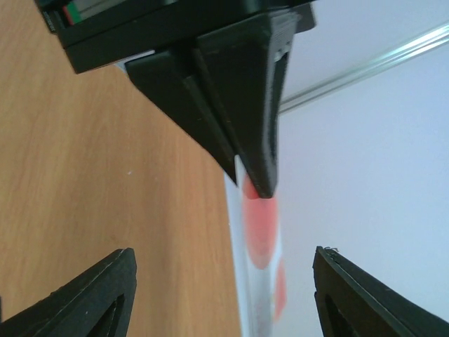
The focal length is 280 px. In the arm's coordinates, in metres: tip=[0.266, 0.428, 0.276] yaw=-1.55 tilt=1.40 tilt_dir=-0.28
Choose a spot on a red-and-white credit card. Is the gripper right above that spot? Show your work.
Red-and-white credit card: pixel (259, 225)
Spot straight below the gripper: left of the image
Gap right in the image ≈ 0.023 m
Gap up in the image ≈ 0.027 m
Image right, in the arm's axes = (cos(yaw), sin(yaw)) = (cos(-1.55), sin(-1.55)) = (0.021, -1.000)
Image up, in the arm's axes = (-sin(yaw), cos(yaw)) = (1.000, 0.021)
Move = gap right × image right + gap up × image up = 0.023 × (0.021, -1.000) + 0.027 × (1.000, 0.021) = (0.027, -0.022) m
New position = tip + move = (0.266, 0.428) + (0.027, -0.022) = (0.293, 0.406) m
Distance to move = √(0.027² + (-0.022)²) = 0.035 m
Lined up (within 0.02 m)? 0.035 ≥ 0.02, so no
